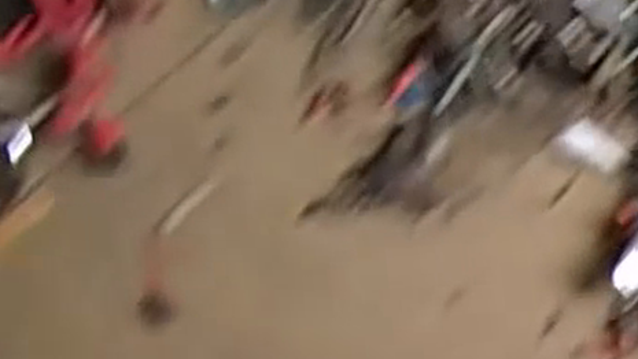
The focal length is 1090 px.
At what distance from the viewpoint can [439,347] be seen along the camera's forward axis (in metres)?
0.503

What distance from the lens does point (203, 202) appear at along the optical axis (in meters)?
0.519

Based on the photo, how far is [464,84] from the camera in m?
0.487

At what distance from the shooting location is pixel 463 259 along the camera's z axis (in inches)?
19.64

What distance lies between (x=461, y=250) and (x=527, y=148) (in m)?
0.056

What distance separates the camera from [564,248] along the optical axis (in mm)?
488

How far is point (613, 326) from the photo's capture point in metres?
0.482

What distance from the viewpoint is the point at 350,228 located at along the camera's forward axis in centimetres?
50.4

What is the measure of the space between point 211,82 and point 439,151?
4.36 inches

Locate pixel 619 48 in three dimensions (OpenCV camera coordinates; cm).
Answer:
(13.2, -5.7, 46.9)

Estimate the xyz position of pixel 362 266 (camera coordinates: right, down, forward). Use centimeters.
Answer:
(2.1, 4.0, 50.4)

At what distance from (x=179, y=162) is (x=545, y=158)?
0.169 meters

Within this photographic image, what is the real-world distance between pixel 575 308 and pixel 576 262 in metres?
0.021

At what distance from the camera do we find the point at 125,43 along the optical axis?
509 millimetres

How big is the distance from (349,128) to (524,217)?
91mm

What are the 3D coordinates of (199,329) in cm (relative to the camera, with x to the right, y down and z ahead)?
(-5.5, 7.0, 52.5)

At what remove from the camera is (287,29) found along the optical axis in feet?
1.670

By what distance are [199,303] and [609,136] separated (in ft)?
0.673
